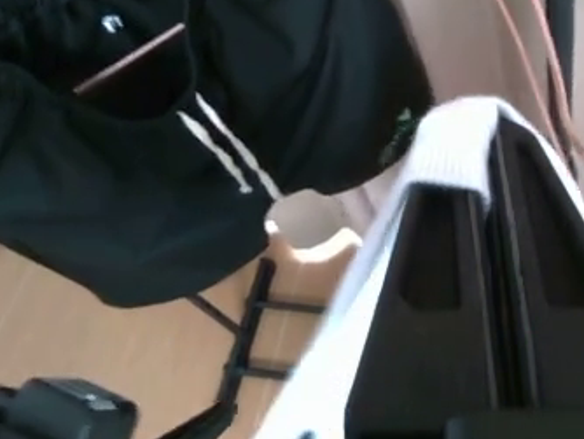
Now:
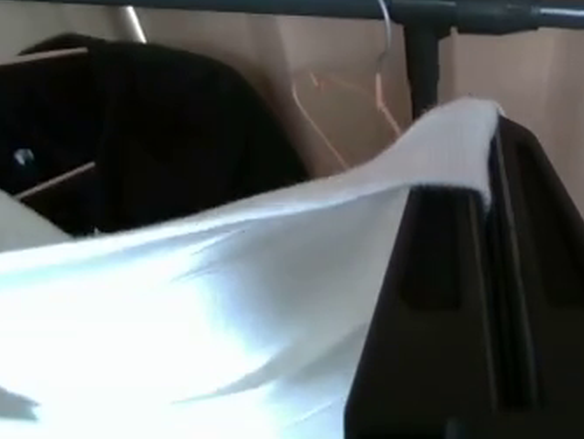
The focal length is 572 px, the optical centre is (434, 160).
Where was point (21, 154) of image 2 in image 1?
[110, 22]
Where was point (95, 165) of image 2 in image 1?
[184, 27]
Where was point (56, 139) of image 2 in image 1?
[140, 0]
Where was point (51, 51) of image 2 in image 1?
out of view
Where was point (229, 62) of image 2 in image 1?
out of view
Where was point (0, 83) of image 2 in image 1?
out of view
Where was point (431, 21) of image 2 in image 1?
out of view
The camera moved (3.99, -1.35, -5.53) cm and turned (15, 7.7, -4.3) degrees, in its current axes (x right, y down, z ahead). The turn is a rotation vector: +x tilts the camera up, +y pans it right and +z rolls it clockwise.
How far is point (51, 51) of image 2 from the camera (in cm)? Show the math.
Match in image 1: out of view, so can't triangulate
Estimated depth: about 51.7 cm
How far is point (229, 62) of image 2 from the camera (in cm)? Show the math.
Match in image 1: out of view, so can't triangulate
Estimated depth: about 72.8 cm
